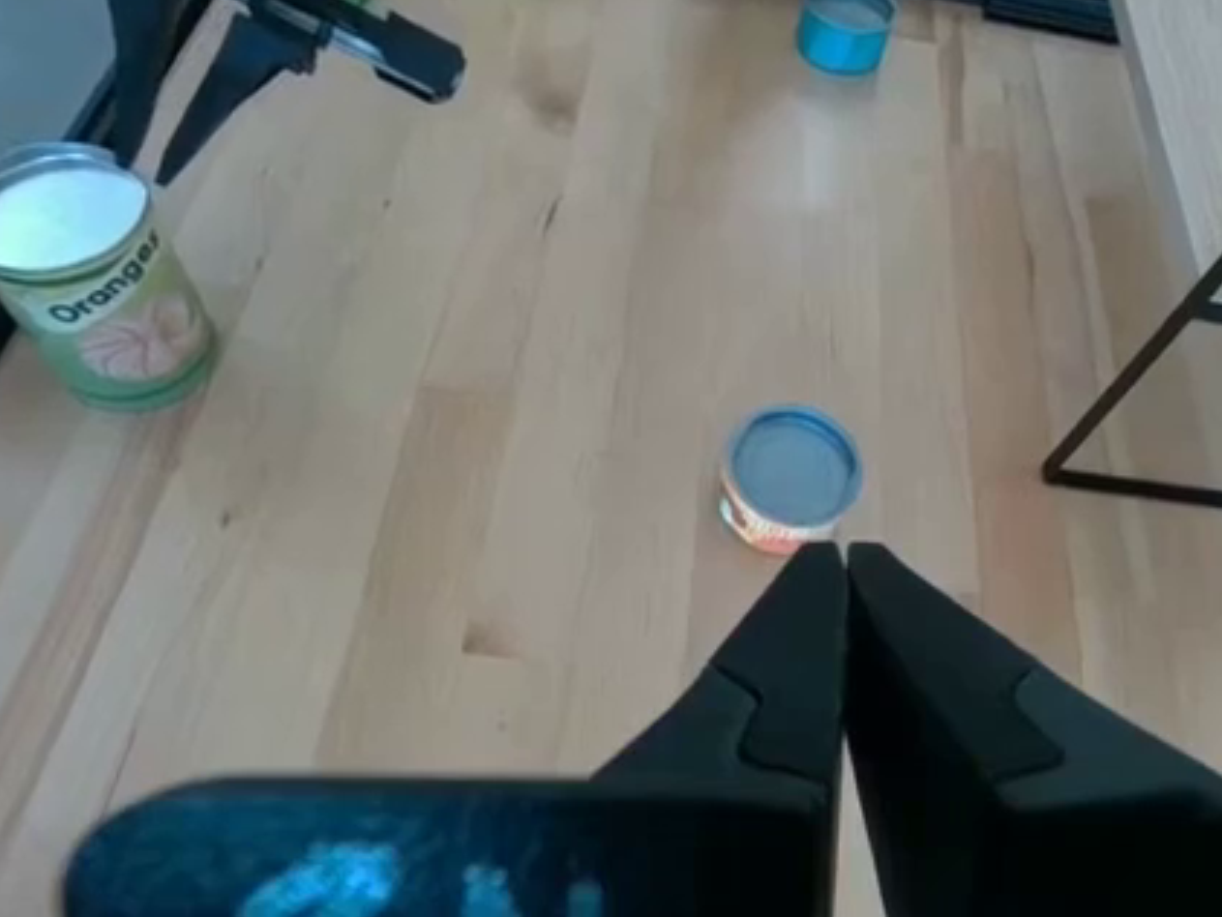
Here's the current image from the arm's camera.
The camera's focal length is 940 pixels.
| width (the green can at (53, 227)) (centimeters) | 7 |
